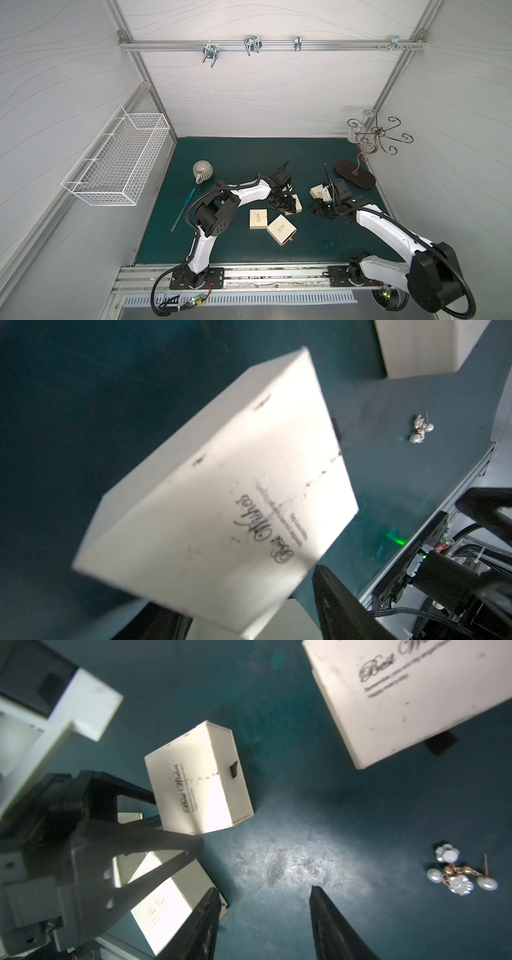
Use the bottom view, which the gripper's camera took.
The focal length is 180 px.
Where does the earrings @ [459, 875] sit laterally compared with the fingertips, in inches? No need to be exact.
right: 5 inches

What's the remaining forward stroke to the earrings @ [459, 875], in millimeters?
approx. 20 millimeters

